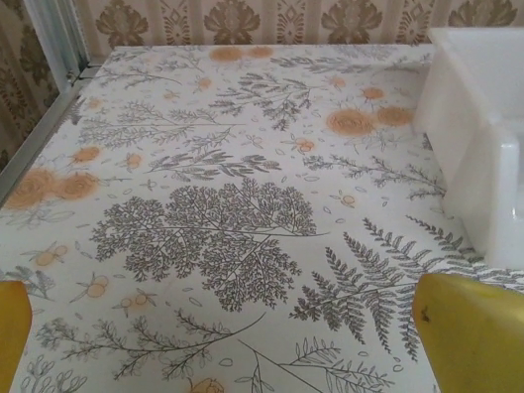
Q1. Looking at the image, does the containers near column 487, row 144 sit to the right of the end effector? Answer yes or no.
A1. yes

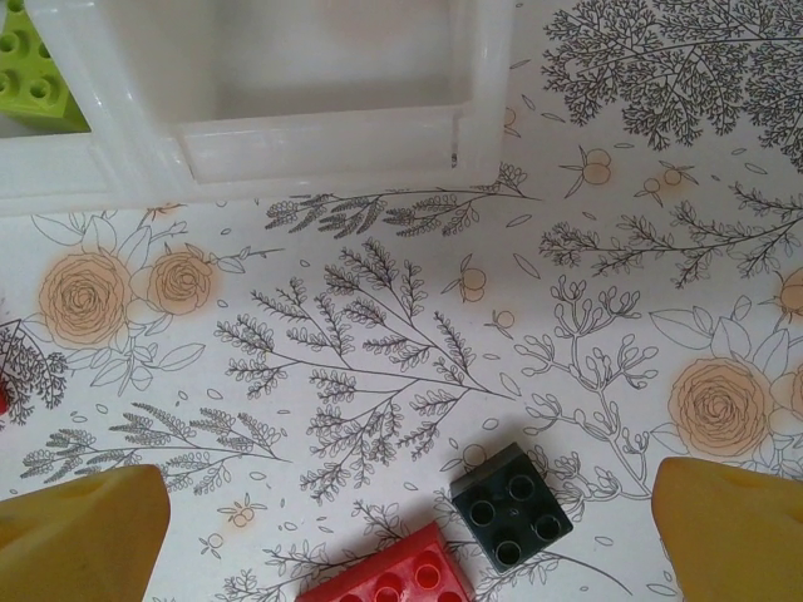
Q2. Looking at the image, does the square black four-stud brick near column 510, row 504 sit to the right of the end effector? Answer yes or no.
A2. yes

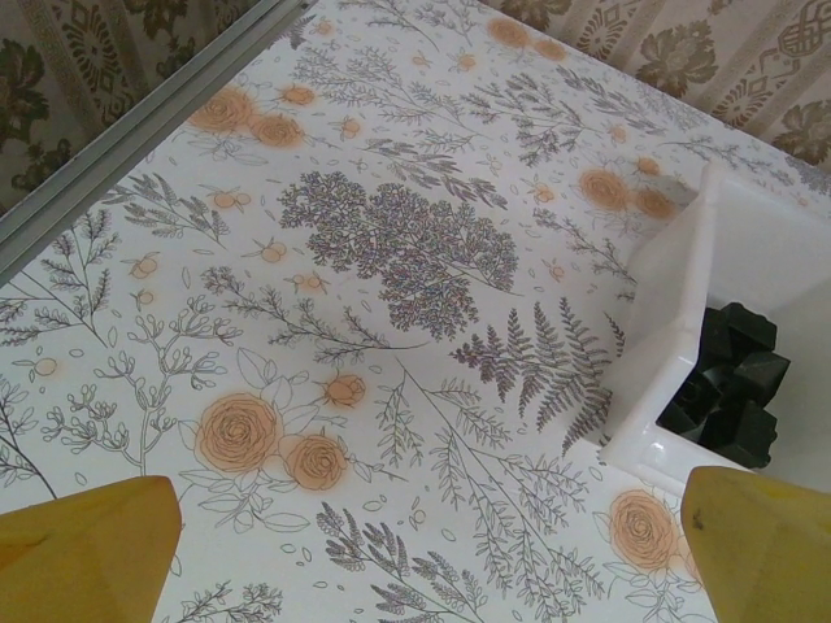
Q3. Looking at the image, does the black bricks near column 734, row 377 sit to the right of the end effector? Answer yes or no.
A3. yes

